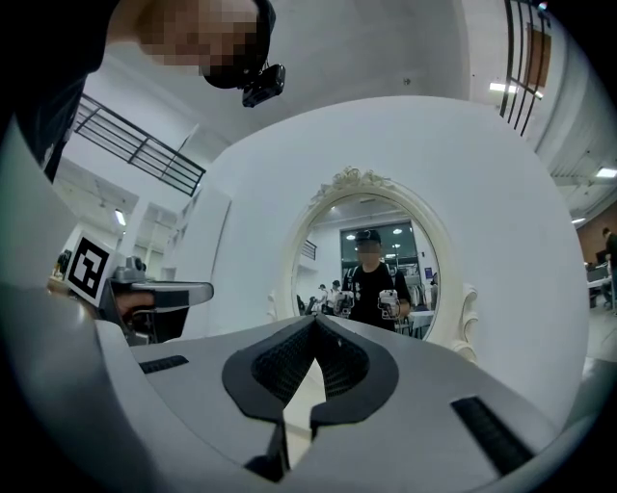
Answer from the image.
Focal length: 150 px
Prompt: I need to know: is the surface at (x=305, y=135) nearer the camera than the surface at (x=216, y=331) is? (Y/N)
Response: N

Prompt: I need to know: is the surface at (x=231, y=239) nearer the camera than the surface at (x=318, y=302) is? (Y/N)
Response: N

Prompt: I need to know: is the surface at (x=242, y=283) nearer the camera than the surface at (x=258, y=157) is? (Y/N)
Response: Y

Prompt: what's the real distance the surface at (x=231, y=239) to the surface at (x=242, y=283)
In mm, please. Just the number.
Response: 349

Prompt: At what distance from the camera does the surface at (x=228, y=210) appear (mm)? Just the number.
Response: 1078

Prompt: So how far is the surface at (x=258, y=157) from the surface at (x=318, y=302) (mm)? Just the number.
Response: 1273

